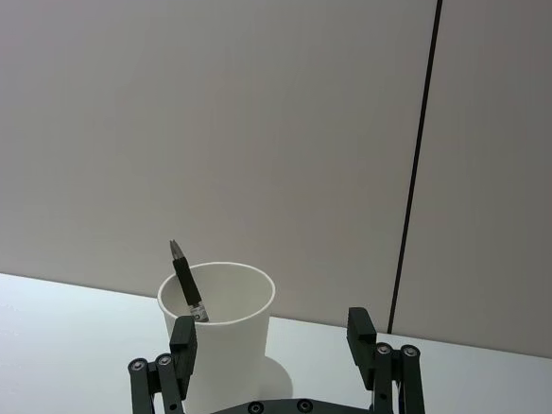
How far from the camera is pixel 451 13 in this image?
30.5 centimetres

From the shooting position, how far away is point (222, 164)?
0.39 metres

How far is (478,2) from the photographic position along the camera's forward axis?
29.8 cm

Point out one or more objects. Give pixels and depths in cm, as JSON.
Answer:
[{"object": "pen", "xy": [185, 284], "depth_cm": 29.3}]

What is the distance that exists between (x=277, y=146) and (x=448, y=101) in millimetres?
158

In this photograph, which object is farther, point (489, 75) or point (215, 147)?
point (215, 147)

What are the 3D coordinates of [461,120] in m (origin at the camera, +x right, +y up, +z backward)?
(0.162, 0.075, -0.329)

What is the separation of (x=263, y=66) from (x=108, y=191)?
0.765 feet

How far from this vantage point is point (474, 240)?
362 mm

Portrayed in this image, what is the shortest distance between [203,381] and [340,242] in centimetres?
19.7

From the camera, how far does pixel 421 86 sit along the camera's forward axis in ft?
1.07

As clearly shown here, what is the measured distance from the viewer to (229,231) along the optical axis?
41.7cm

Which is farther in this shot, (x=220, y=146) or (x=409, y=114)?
(x=220, y=146)

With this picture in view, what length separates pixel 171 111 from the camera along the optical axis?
0.38m

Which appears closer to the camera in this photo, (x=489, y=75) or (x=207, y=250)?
(x=489, y=75)

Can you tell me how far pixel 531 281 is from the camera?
36.3 centimetres

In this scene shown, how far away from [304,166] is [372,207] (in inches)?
3.09

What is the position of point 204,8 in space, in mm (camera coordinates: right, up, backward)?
(-66, 182, -341)
